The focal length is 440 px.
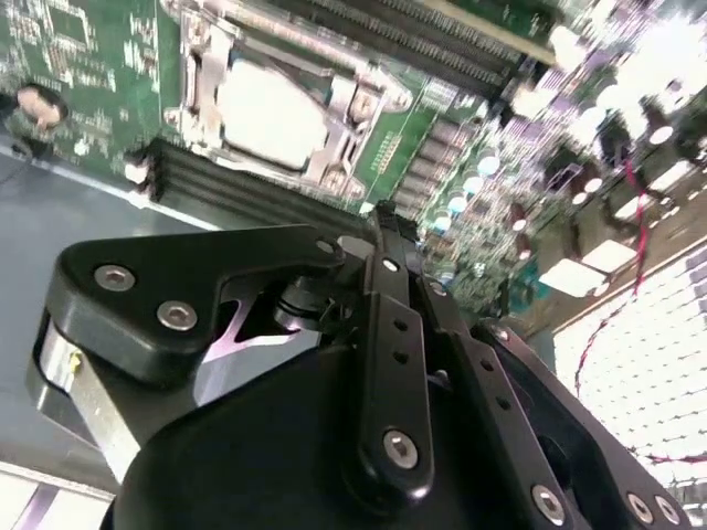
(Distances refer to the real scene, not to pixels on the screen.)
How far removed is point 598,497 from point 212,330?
7.6cm

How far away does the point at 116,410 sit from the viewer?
65 millimetres

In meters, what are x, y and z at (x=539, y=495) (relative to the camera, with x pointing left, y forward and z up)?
(-0.028, 0.064, -0.034)

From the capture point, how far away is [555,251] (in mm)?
196

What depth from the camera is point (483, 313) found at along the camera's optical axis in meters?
0.28

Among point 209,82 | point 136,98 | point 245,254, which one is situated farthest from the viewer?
point 136,98

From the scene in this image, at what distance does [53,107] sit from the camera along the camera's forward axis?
0.21m

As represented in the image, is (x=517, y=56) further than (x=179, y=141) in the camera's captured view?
No

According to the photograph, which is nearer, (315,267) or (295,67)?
(315,267)

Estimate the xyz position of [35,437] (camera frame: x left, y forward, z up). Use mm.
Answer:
(126, 172, -70)

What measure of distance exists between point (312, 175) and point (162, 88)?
0.252ft

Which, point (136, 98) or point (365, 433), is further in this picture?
point (136, 98)

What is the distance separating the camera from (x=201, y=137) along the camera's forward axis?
8.11 inches

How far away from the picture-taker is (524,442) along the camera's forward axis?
0.244 ft

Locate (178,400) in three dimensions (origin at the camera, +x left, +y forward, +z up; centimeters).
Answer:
(2.9, 7.2, -2.3)

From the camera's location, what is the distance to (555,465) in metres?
0.09

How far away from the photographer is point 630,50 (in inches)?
5.69

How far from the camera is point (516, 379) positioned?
0.11 m

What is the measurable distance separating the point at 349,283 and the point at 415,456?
0.06 meters

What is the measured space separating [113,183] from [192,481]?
0.797ft

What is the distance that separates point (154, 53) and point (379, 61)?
0.316 feet

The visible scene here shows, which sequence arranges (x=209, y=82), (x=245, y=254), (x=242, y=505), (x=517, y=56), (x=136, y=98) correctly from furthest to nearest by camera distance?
(x=136, y=98), (x=209, y=82), (x=517, y=56), (x=245, y=254), (x=242, y=505)

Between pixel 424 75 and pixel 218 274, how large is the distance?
0.396 ft
